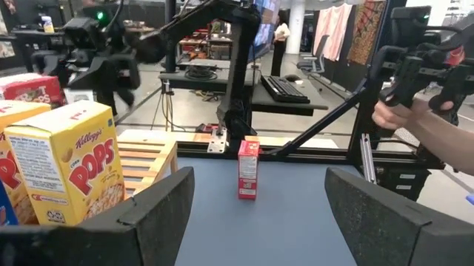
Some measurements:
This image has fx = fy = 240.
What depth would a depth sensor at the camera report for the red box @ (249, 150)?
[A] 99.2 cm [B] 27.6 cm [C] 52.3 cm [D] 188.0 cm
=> [C] 52.3 cm
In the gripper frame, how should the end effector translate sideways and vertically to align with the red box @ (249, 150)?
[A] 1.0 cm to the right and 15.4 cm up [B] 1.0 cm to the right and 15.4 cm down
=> [B] 1.0 cm to the right and 15.4 cm down
